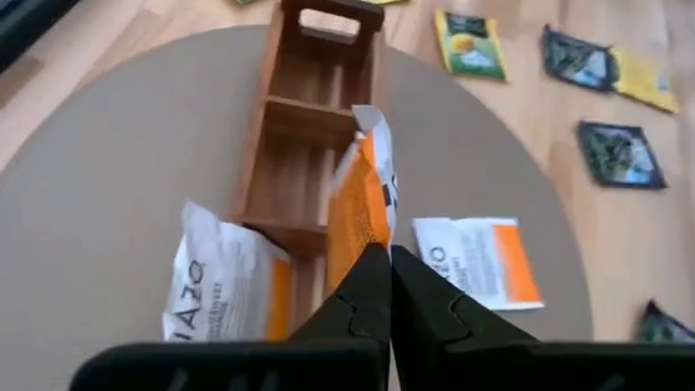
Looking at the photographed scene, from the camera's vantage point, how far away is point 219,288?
0.172 m

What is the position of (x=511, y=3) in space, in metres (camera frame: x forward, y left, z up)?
(0.418, -0.173, 0.203)

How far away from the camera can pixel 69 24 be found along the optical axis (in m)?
0.283

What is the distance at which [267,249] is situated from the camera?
8.02 inches

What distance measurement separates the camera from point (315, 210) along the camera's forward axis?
25.5 centimetres

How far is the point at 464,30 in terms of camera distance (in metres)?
0.376

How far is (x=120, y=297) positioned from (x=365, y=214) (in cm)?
17.3

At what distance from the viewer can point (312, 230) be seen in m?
0.204

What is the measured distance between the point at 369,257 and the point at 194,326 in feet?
0.325

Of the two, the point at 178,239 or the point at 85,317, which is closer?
the point at 85,317

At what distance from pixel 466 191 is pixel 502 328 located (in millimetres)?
244

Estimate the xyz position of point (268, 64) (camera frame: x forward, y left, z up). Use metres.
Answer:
(0.245, 0.048, 0.080)

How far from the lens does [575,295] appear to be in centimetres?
27.9

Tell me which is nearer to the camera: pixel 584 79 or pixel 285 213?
pixel 285 213

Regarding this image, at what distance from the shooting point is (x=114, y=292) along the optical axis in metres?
0.215

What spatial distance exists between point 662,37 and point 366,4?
406mm

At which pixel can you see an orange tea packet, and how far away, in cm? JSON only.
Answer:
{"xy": [360, 201], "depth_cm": 11.2}

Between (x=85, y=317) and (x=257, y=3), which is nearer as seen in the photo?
(x=85, y=317)
